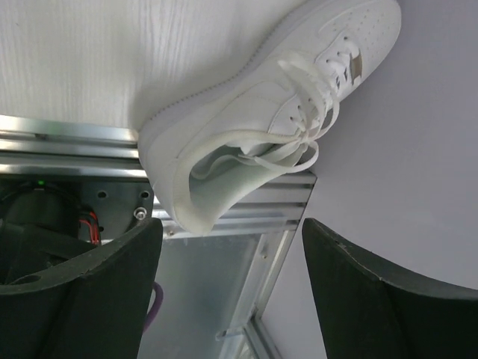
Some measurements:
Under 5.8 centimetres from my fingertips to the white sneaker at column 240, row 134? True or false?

False

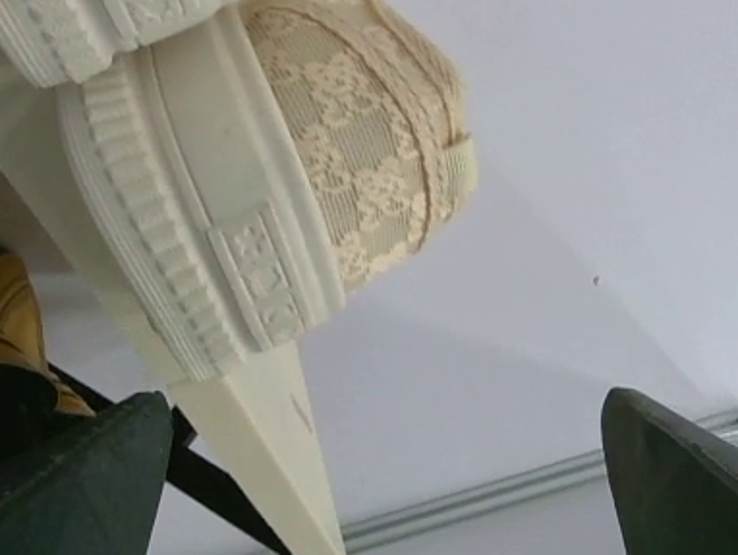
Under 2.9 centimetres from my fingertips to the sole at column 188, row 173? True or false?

False

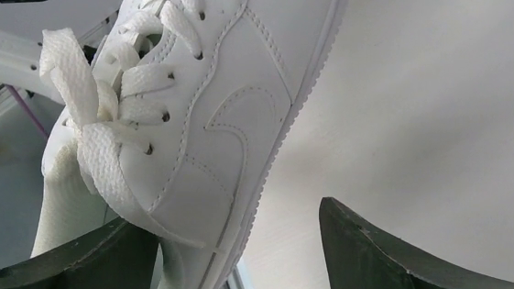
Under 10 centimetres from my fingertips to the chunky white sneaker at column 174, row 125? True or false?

True

